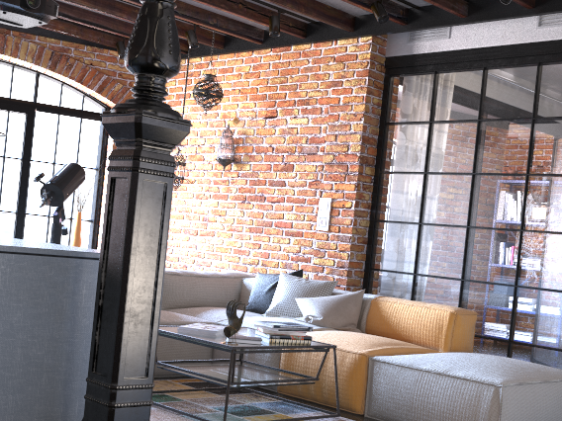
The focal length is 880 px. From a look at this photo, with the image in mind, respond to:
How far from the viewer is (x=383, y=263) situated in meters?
6.65

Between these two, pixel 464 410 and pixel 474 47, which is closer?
pixel 464 410

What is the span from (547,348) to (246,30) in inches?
142

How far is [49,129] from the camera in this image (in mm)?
45091

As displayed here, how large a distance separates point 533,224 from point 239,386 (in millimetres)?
2463

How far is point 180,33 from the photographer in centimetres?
756

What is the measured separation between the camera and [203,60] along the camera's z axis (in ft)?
26.8

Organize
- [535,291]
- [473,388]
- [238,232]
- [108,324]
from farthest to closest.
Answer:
[238,232], [535,291], [473,388], [108,324]

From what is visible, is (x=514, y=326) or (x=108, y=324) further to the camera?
(x=514, y=326)

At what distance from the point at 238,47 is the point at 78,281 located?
520 cm

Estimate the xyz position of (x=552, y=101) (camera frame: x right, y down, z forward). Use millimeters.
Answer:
(1789, -719, 5764)

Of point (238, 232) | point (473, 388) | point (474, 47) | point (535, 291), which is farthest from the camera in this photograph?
point (238, 232)

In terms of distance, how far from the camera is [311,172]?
23.0 ft

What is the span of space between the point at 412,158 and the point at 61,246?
12.6 feet

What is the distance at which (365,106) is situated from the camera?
6.68 meters

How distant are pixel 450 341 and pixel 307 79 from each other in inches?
104

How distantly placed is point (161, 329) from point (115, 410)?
220 cm

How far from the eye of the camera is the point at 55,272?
9.05ft

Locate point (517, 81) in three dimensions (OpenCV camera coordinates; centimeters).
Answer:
(161, -88, 597)

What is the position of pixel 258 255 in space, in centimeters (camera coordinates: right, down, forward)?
(-19, 38, 736)

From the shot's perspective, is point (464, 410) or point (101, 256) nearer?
point (101, 256)

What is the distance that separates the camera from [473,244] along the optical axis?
6083 millimetres

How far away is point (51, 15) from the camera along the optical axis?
5628mm
